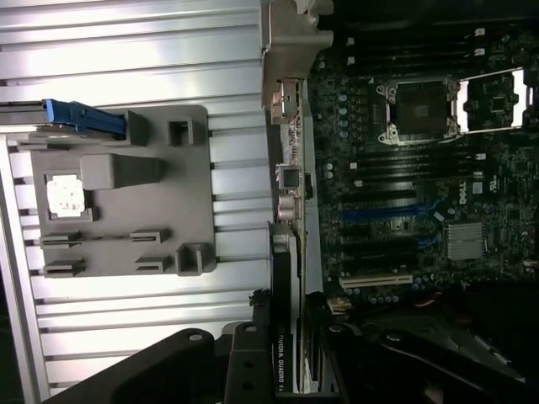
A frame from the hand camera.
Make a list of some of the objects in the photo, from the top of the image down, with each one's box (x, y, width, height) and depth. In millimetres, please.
green computer motherboard: [307, 24, 232, 282]; 389 mm
silver square processor: [46, 174, 40, 44]; 394 mm

